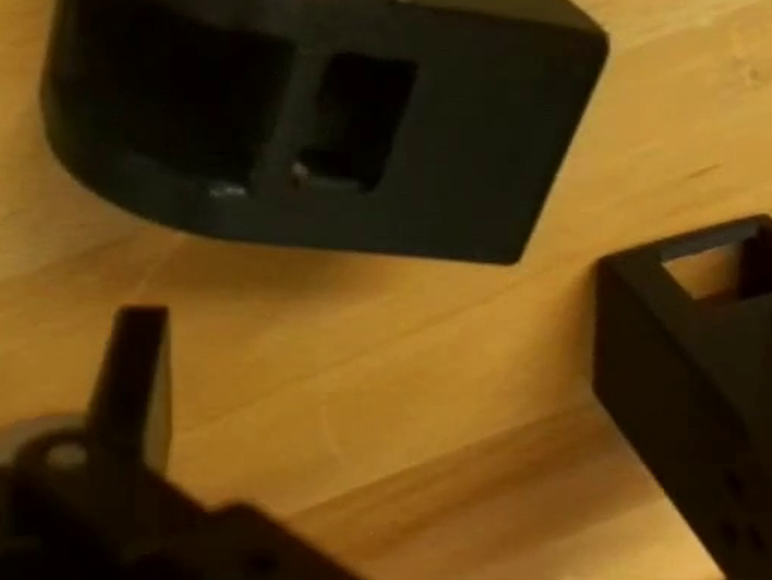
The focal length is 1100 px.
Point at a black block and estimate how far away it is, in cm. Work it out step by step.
Position in the image: (319, 80)
Endpoints: (54, 32), (571, 135)
Size in the image = sqrt((571 - 54)^2 + (135 - 32)^2) = 527 px
Actual size: about 8.5 cm
Distance = focal length * actual size / size in the image = 1100 * 8.5 / 527 = 17.7 cm
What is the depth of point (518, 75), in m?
0.170
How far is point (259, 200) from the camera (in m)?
0.172
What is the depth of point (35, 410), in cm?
24.1
